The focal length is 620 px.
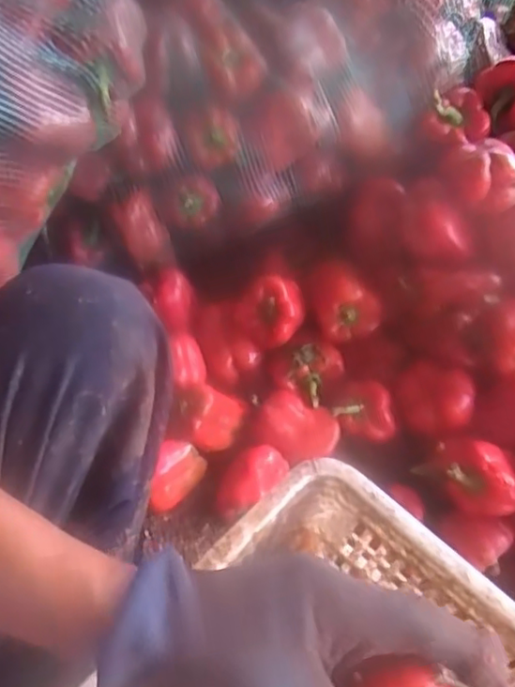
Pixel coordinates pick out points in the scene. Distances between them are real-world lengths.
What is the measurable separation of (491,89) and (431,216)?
208 mm

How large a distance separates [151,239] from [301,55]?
35.7 cm

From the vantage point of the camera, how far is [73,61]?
68.3 cm

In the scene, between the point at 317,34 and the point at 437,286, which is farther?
the point at 317,34

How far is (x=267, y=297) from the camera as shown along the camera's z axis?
0.832 metres

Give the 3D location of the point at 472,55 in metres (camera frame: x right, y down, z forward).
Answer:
(0.317, -0.425, 0.915)

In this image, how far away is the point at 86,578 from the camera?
279mm

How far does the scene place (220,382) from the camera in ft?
2.840

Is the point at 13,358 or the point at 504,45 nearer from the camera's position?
the point at 13,358

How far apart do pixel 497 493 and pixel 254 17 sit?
88.1 cm

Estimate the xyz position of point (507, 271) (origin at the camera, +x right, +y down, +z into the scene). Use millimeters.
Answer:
(327, -94, 816)

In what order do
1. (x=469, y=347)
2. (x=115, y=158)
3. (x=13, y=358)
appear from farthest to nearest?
(x=115, y=158) → (x=469, y=347) → (x=13, y=358)

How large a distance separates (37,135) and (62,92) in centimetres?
5.7

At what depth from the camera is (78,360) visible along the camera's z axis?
0.353 m

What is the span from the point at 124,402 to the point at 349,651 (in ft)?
0.619

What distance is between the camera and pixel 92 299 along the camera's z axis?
1.219ft

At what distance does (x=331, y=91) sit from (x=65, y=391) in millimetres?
700

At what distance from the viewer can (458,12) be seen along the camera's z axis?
34.83 inches

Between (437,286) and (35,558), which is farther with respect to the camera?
(437,286)

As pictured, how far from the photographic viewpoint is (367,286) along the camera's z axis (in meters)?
0.840

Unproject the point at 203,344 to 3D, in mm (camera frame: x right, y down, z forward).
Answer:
(-78, 2, 878)

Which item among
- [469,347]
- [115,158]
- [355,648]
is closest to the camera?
[355,648]

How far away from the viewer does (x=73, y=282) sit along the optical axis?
0.383 m
